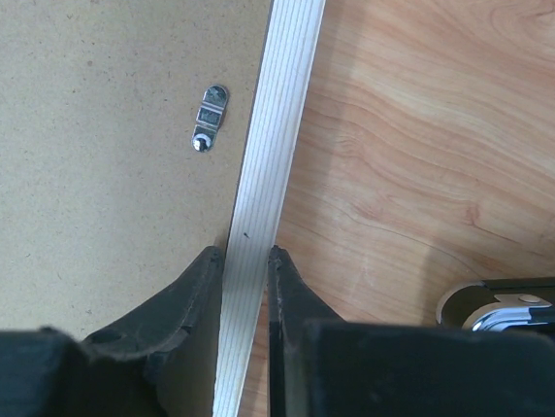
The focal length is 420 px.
Tell me the distance from the viewpoint to the spot at pixel (180, 371). Report lengths in centimeters.
About 7.1 cm.
please estimate depth for the spot at pixel (483, 227)
Report lengths in centimeters.
It's 16.2 cm away.
Is the spot at pixel (365, 316) in excess of 39 cm from the lens? (Y/N)
N
I'd like the distance from the camera to the spot at pixel (132, 172). Report lengths in centimeters.
The spot at pixel (132, 172) sits about 14.4 cm away.
